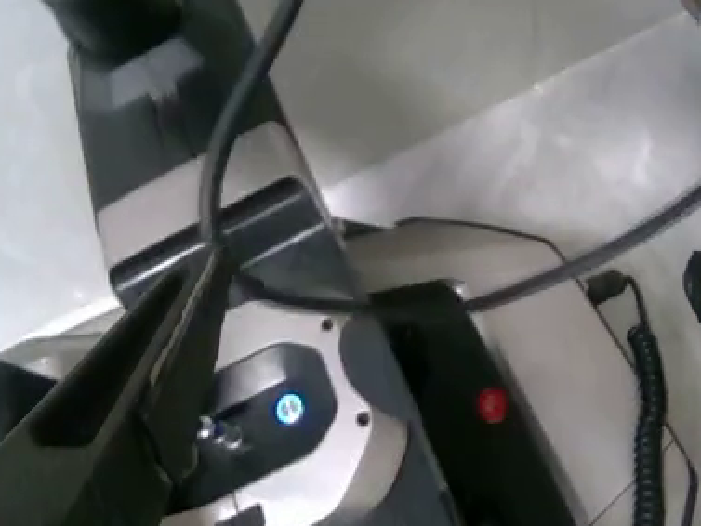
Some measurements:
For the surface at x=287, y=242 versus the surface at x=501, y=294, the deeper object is the surface at x=501, y=294.
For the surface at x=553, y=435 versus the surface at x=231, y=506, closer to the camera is the surface at x=231, y=506.
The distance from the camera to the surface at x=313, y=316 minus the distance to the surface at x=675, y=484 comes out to -10.1 cm.
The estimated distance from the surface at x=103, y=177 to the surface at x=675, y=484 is 62.9 cm.
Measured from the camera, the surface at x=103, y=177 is 57.0 cm away.
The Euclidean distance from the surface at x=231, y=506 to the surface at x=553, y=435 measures 36.3 cm.
